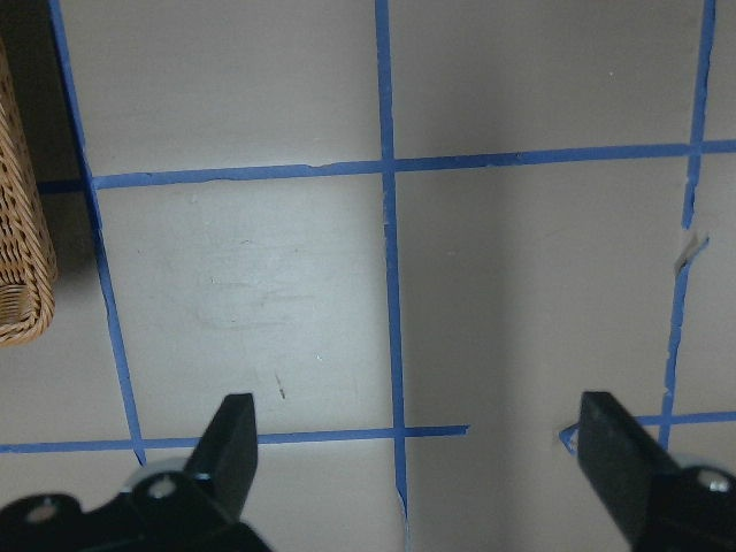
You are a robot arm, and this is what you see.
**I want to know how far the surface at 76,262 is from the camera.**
Its depth is about 0.442 m.

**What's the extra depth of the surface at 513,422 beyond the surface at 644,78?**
0.081 m more distance.

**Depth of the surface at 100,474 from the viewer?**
Roughly 0.499 m from the viewpoint.

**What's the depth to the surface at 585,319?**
Roughly 0.454 m.

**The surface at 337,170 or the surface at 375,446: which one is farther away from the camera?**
The surface at 375,446, by depth.

